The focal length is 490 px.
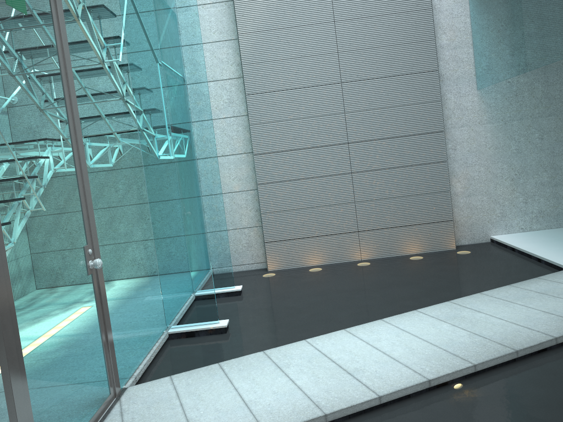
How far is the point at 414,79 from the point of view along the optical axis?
196 inches

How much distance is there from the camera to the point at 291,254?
515 centimetres

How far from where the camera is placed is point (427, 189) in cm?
507

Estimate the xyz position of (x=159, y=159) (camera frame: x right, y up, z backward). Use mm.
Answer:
(-850, 240, -3387)

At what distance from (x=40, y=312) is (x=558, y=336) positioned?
2.51 metres

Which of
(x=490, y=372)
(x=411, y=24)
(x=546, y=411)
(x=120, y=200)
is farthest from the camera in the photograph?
(x=411, y=24)

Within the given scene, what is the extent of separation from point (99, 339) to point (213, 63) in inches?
138

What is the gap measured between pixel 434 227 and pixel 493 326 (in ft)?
7.77

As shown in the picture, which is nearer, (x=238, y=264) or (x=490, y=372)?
(x=490, y=372)

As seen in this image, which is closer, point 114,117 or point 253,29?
point 114,117

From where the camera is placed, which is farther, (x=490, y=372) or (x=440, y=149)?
(x=440, y=149)

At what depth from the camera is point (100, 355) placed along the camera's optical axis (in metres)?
2.38

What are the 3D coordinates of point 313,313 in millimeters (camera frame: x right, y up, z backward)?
(239, -886, -3614)

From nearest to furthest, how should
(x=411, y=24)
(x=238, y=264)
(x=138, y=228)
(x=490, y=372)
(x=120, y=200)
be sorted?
(x=490, y=372)
(x=120, y=200)
(x=138, y=228)
(x=411, y=24)
(x=238, y=264)

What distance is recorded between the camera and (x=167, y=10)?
3311 mm

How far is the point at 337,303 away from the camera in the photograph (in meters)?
3.78

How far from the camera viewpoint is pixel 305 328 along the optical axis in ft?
10.9

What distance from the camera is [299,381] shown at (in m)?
2.41

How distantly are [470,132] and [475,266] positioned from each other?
5.21ft

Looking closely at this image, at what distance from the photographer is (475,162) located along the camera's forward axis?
522cm

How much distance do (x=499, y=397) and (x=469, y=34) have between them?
4.06m

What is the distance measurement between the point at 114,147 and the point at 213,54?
8.56 feet

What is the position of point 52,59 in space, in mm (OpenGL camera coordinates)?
(-1057, 621, -2249)
